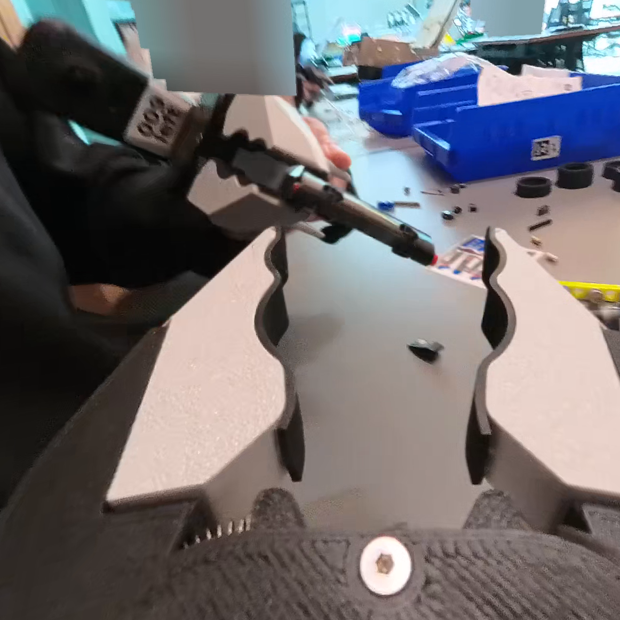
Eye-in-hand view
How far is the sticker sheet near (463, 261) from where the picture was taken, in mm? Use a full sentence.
The camera is separated from the sticker sheet near (463, 261) by 385 mm.
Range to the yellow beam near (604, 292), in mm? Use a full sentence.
The range from the camera to the yellow beam near (604, 292) is 208 mm.
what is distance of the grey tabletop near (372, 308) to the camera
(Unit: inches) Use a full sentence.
The grey tabletop near (372, 308) lies at roughly 14 in from the camera.
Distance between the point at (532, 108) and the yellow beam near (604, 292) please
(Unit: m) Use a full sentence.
The actual distance between the point at (532, 108) and the yellow beam near (604, 292) is close to 0.41 m.
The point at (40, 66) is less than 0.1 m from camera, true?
no
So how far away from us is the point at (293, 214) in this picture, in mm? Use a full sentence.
The camera is separated from the point at (293, 214) by 168 mm.
